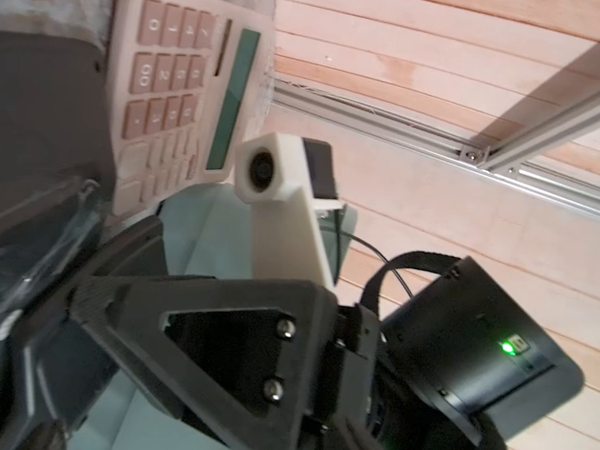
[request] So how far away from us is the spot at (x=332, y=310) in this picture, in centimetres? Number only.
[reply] 16.7
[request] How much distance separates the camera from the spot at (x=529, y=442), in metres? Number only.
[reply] 0.755
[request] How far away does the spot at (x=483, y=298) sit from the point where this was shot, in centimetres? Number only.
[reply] 20.8
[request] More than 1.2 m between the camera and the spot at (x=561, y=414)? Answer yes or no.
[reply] no
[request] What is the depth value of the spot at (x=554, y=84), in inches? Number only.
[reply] 22.1
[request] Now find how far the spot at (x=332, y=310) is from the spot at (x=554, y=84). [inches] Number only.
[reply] 20.4
